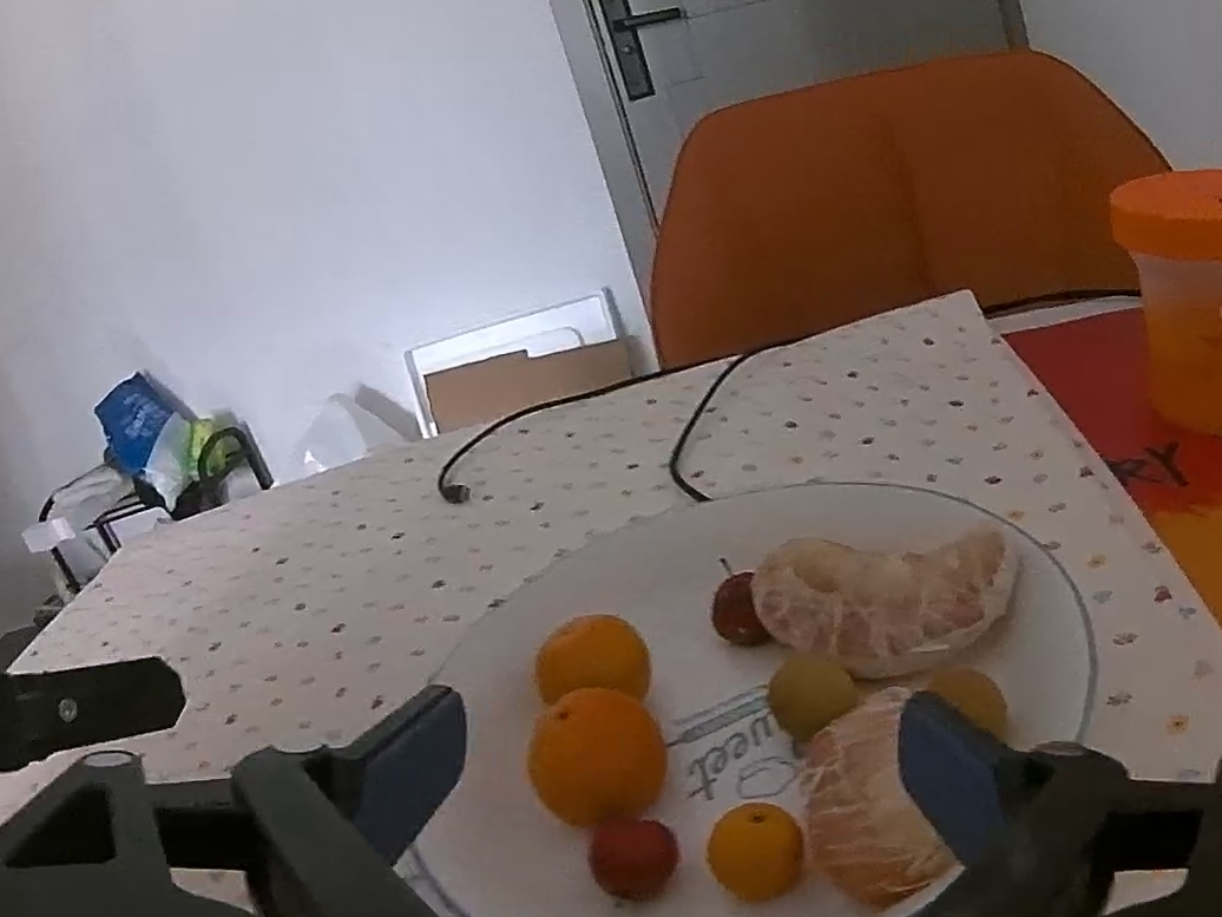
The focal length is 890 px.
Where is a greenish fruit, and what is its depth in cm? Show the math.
Pixel: (814, 692)
Endpoints: (775, 717), (841, 668)
Apparent size = √((841 − 775)² + (717 − 668)²) = 82 px
Physical size ≈ 2.5 cm
Distance = focal length × physical size ÷ apparent size = 890 × 2.5 ÷ 82 = 27.1 cm
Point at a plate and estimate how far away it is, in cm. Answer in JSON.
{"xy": [1055, 572], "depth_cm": 24.6}
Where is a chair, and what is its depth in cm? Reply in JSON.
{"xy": [901, 183], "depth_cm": 73.0}
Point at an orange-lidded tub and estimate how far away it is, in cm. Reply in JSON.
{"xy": [1216, 301], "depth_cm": 32.1}
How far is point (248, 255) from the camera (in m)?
1.745
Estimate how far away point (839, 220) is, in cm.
72.5
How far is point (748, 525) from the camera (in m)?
0.336
